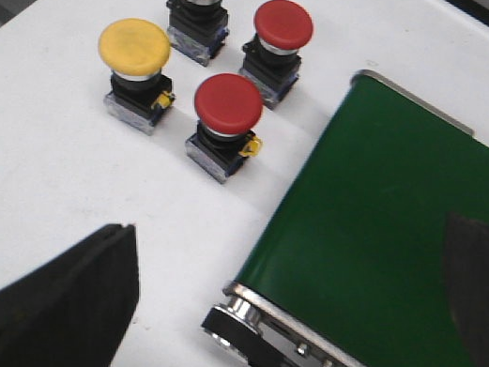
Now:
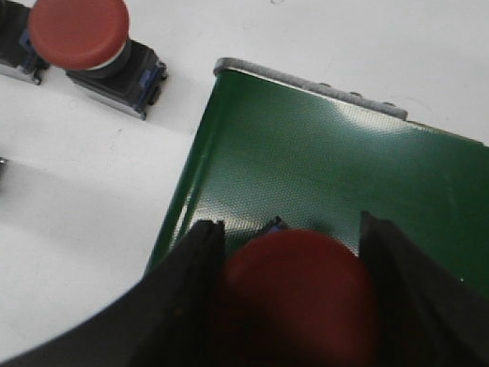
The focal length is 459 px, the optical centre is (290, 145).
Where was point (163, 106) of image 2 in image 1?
[286, 105]
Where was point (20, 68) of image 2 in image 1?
[207, 48]
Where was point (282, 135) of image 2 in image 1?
[394, 120]
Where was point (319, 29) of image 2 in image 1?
hidden
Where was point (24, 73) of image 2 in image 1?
[206, 54]
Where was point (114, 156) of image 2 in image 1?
hidden
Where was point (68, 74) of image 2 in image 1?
[245, 59]
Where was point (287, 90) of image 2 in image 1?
[401, 96]
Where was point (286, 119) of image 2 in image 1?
[398, 112]
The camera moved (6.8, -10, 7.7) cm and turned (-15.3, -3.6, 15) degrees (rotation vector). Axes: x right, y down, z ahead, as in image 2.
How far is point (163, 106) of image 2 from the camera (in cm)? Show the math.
In image 1: (286, 105)
Lens distortion: small
Without the rotation = (286, 105) rotated by (15.3, 3.6, -15) degrees = (288, -25)
Disparity in y = -25 − 106 = -131 px
Pixels from centre = -25 − 145 = -170 px
Depth = (focal length × move down − pixels from centre × move ahead) ÷ disparity = (459 × (-10) − (-170) × 7.7) ÷ (-131) = (-4590 − (-1309)) ÷ (-131) = -3281 ÷ (-131) = 25.0 cm
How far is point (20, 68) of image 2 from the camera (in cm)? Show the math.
In image 1: (207, 48)
Lens distortion: small
Without the rotation = (207, 48) rotated by (15.3, 3.6, -15) degrees = (189, -63)
Disparity in x = 189 − 20 = 169 px
Pixels from centre = 189 − 290 = -101 px
Depth = (focal length × move right − pixels from centre × move ahead) ÷ disparity = (459 × 6.8 − (-101) × 7.7) ÷ 169 = (3121.2 − (-777.7)) ÷ 169 = 3898.9 ÷ 169 = 23.1 cm
